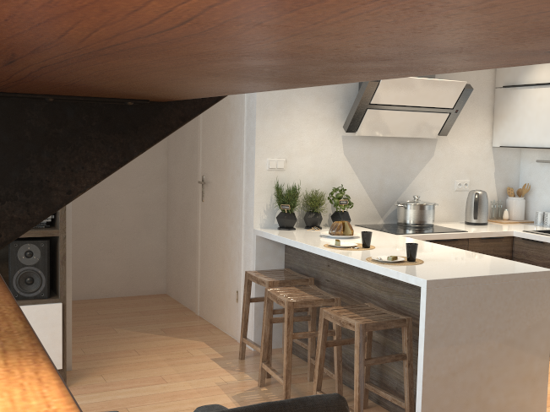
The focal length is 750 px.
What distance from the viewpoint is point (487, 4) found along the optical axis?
230 millimetres

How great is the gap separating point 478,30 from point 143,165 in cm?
667

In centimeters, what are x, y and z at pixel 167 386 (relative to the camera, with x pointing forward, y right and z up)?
(445, -63, -106)

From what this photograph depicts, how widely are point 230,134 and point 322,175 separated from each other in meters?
0.75

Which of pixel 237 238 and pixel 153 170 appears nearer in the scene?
pixel 237 238

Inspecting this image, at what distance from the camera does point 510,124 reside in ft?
19.0

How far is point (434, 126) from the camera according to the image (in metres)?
5.54

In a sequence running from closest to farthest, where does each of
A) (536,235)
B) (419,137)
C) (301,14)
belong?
1. (301,14)
2. (536,235)
3. (419,137)

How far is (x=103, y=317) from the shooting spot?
610 centimetres

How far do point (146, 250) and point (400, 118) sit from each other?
279cm

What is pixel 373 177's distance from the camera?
218 inches

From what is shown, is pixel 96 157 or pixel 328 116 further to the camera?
pixel 328 116

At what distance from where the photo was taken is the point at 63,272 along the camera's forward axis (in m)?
4.32

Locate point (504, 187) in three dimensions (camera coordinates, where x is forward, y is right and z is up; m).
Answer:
(6.07, 1.89, 0.16)

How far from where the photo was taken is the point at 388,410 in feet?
13.4

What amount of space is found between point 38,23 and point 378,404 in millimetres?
4088

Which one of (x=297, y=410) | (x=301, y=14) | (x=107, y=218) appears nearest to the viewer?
(x=301, y=14)

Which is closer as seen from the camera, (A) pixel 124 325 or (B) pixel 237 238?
(B) pixel 237 238

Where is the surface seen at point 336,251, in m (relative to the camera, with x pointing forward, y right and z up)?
(4.19, 0.35, -0.25)

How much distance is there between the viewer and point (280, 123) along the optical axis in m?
5.16

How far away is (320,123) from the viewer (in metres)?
5.29

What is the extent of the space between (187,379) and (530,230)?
271 cm

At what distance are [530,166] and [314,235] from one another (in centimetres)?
225
